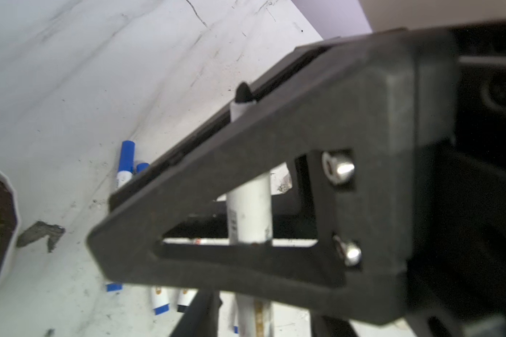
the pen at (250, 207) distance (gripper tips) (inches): 1.8
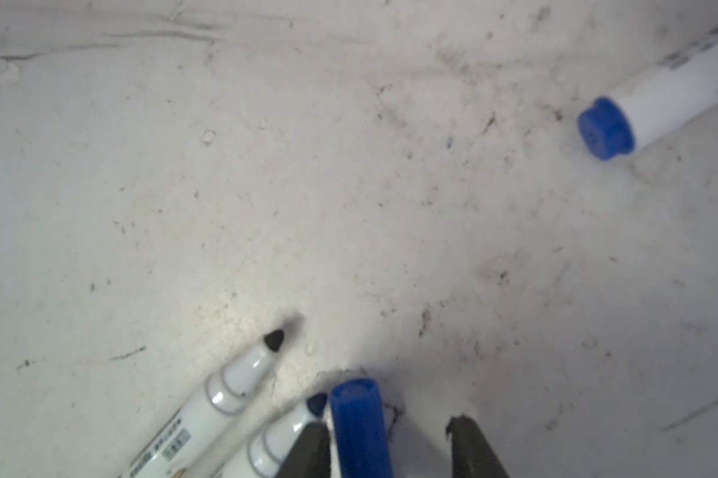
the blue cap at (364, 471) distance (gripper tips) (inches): 0.4
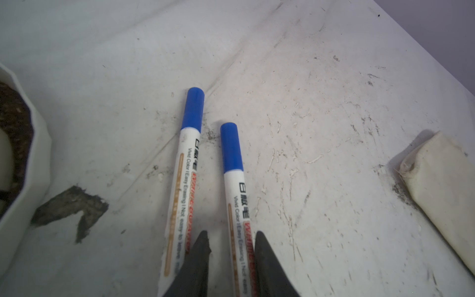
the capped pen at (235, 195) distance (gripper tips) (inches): 0.9
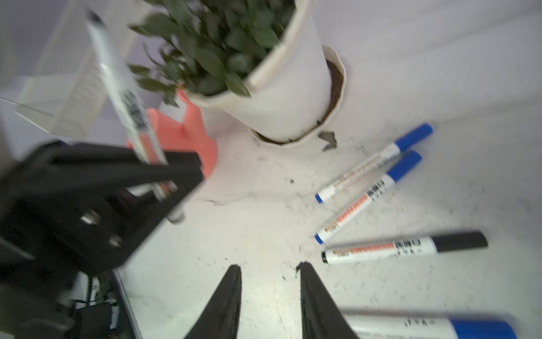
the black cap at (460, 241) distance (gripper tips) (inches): 7.0
